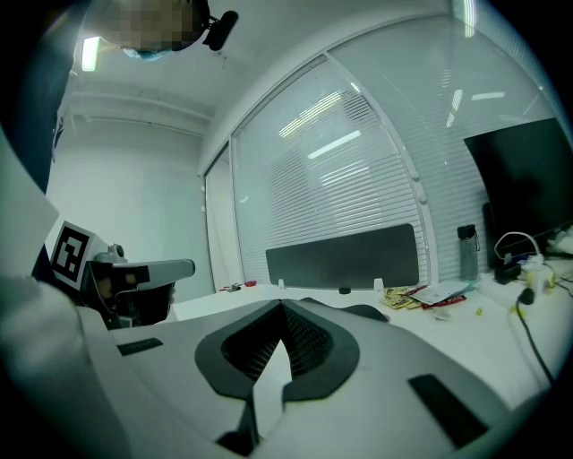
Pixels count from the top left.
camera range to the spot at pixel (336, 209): 24.7 inches
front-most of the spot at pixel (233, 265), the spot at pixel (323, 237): The spot at pixel (323, 237)
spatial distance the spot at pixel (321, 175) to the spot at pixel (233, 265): 58.9 inches
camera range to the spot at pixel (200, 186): 73.7 inches
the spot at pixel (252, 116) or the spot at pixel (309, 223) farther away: The spot at pixel (252, 116)
